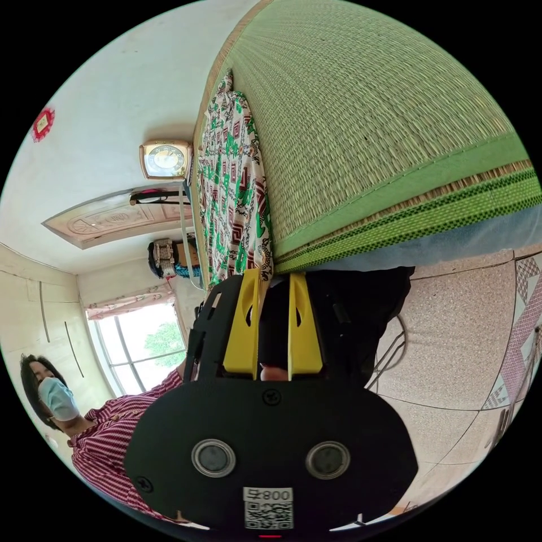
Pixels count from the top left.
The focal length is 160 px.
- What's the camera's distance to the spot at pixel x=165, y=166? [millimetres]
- It's about 918 millimetres away.
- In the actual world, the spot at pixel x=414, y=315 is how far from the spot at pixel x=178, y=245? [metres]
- Around 3.02 metres.
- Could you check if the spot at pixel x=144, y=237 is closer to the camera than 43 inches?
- No
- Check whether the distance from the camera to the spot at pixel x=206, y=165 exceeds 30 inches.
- No
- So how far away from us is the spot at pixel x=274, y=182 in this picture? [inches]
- I'd say 7 inches.
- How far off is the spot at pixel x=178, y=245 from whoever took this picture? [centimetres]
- It's about 241 centimetres away.
